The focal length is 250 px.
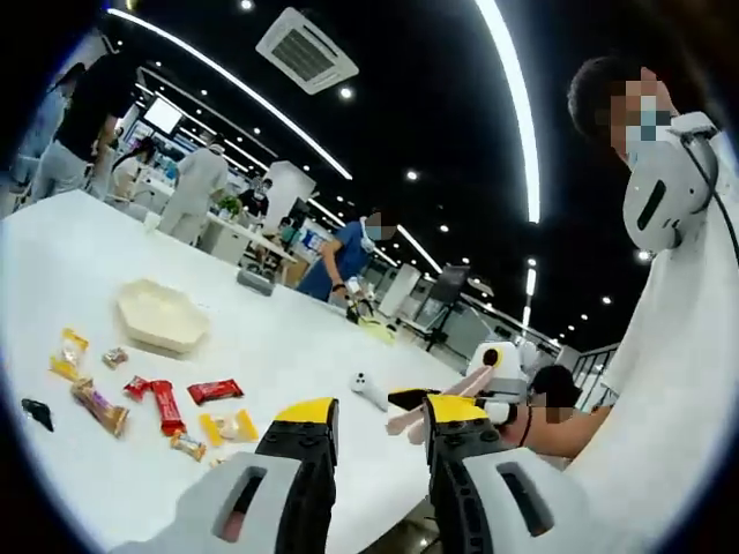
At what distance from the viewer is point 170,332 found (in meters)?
0.320

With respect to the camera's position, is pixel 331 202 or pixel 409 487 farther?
pixel 331 202

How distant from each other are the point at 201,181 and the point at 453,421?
2448 millimetres

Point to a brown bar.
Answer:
(99, 407)

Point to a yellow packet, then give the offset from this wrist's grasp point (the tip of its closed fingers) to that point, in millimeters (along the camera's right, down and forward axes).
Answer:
[229, 427], offset (-184, 133, 106)

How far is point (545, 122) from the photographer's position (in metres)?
1.417

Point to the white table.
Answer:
(69, 254)

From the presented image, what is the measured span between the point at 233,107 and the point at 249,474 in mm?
5891

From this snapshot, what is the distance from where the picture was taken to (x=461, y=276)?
202.3cm

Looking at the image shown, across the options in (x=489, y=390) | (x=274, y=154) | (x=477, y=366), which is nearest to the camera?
(x=489, y=390)

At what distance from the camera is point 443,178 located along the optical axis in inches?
128.89

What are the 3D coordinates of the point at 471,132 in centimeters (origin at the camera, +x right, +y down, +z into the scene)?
(105.4, -166.8, 216.0)

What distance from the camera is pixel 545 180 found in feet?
6.736

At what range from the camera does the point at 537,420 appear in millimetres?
222

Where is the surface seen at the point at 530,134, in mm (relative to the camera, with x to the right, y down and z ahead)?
(1192, -1152, 1337)

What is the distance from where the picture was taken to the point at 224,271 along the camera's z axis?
0.880 metres

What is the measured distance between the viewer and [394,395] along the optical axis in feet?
0.669

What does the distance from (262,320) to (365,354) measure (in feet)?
1.463

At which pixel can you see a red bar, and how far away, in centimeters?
(215, 390), 28.2 centimeters

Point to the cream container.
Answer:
(162,313)

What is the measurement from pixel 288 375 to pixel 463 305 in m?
5.572

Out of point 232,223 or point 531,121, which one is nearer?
point 531,121
